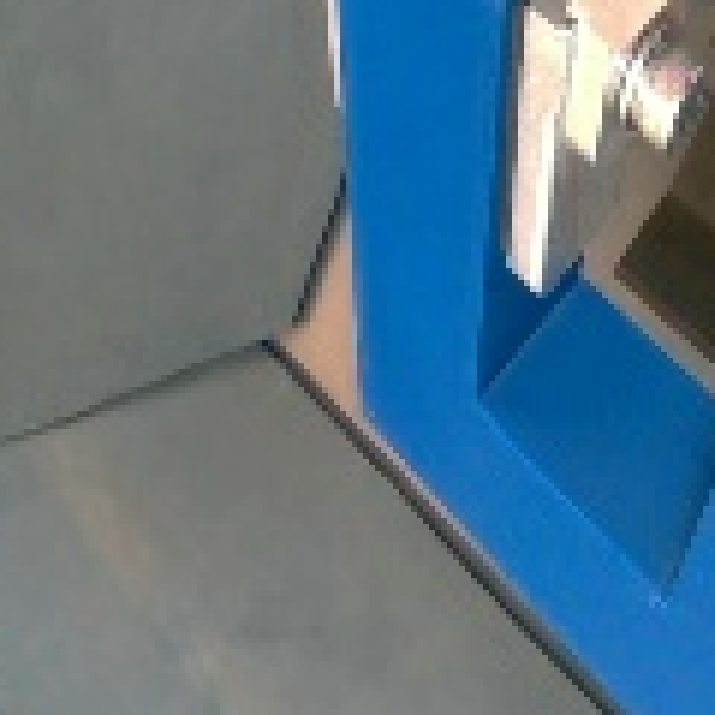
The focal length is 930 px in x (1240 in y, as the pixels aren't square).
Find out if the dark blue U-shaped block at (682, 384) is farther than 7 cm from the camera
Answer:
Yes.
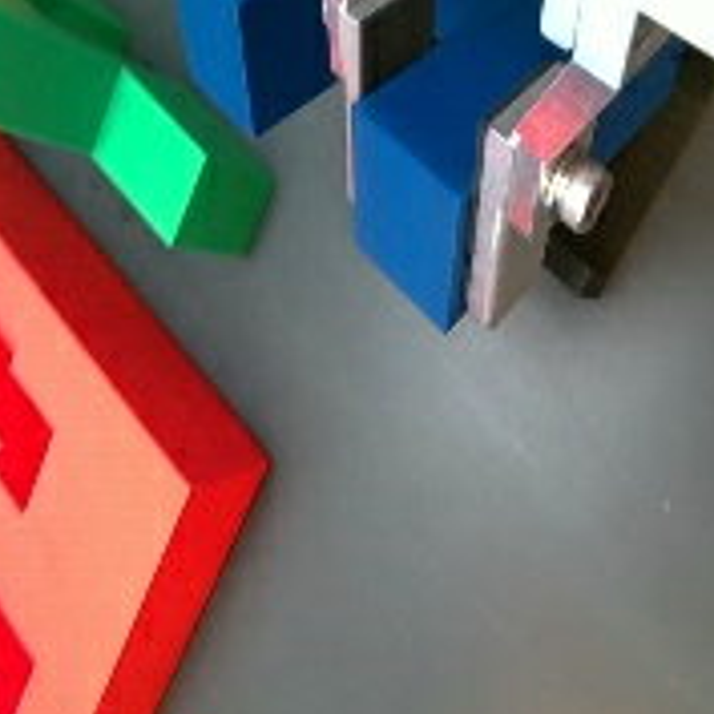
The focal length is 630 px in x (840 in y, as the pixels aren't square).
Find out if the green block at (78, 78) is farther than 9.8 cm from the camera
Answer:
Yes.
